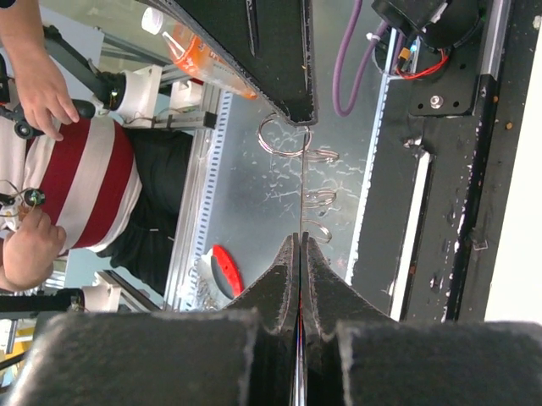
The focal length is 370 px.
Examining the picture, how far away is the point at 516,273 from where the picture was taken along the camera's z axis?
30.8 cm

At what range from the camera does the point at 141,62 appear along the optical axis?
1984mm

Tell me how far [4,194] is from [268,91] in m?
0.884

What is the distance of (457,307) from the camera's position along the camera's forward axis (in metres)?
0.346

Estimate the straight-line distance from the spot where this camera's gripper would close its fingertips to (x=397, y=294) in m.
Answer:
0.284

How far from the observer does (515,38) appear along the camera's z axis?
338 mm

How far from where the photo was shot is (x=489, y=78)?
1.129 feet

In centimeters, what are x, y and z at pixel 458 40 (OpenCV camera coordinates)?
(19.1, -16.7, 35.4)

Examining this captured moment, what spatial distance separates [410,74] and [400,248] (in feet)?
0.640

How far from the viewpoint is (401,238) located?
0.393m

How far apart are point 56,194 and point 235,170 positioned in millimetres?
480

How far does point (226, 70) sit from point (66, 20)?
1.595m

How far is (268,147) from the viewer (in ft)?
1.931

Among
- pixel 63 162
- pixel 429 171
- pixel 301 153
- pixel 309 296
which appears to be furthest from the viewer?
pixel 63 162

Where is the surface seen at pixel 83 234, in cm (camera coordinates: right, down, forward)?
(-46.1, 7.9, 94.4)

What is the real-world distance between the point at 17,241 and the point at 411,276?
0.844 m

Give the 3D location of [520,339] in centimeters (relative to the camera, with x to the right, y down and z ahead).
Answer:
(2.2, 1.2, 3.0)

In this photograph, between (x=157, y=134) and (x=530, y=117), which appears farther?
(x=157, y=134)

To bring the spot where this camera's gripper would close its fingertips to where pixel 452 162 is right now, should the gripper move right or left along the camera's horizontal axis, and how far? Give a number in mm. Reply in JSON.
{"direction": "right", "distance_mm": 176}

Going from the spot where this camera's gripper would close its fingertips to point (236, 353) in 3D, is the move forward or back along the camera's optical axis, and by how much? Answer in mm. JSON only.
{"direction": "back", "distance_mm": 117}

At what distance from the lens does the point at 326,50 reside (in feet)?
1.702

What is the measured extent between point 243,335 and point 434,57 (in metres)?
0.432

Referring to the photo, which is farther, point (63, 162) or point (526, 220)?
point (63, 162)

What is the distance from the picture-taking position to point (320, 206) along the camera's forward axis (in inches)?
19.25

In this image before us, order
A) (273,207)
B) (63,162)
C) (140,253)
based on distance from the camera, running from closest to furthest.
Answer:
(273,207) → (63,162) → (140,253)

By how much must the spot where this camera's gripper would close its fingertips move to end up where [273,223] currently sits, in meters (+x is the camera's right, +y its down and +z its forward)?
(-0.008, 0.015, 0.409)

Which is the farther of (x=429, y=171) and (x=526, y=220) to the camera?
(x=429, y=171)
